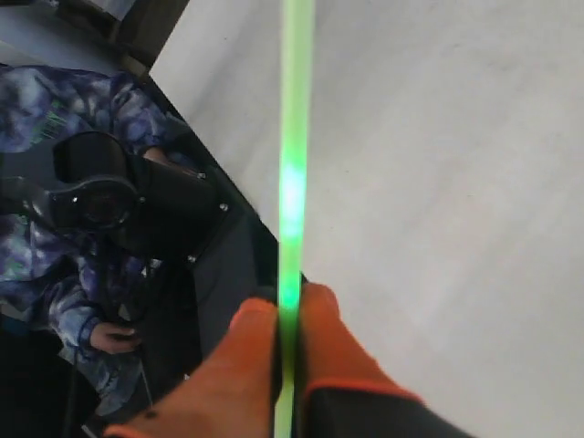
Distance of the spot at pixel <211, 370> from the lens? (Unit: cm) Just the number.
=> 7.6
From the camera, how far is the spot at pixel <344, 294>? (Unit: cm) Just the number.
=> 37.1
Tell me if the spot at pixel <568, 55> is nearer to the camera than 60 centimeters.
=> yes
